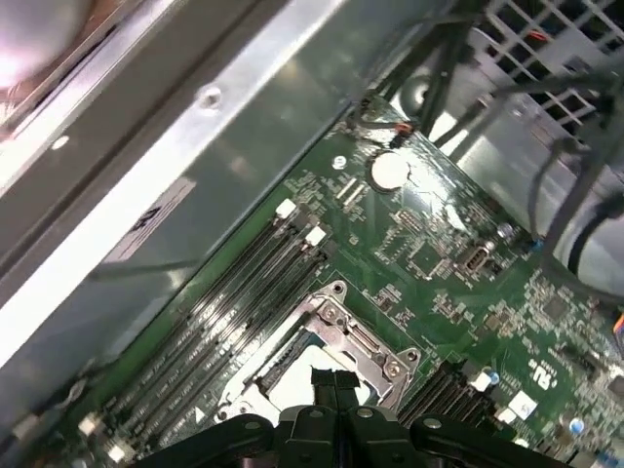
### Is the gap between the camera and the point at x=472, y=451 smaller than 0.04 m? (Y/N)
N

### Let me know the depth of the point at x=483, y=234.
about 0.221 m

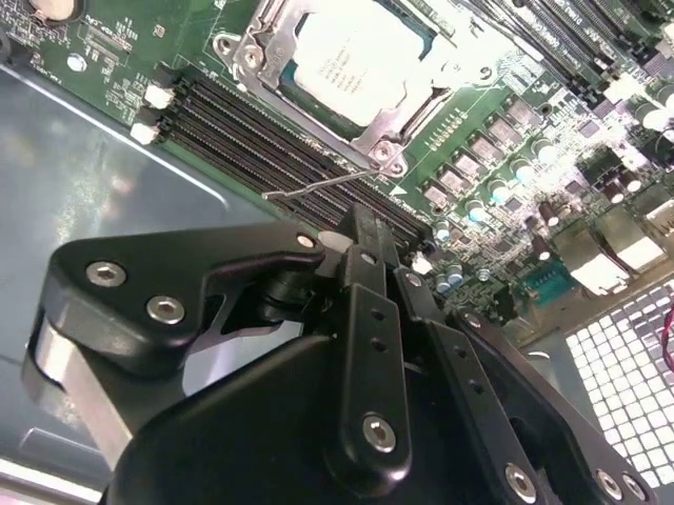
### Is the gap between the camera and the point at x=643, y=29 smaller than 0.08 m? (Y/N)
N

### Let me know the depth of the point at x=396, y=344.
about 0.088 m

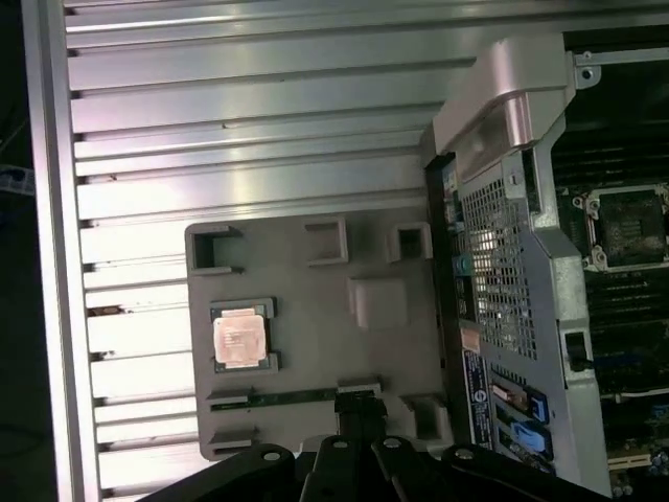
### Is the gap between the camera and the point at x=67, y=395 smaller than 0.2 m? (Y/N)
N

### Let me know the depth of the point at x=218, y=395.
about 0.347 m

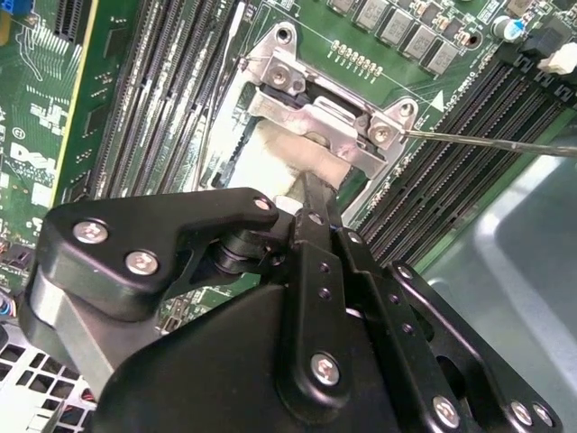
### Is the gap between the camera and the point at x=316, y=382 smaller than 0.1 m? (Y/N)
Y

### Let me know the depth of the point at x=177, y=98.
about 0.144 m

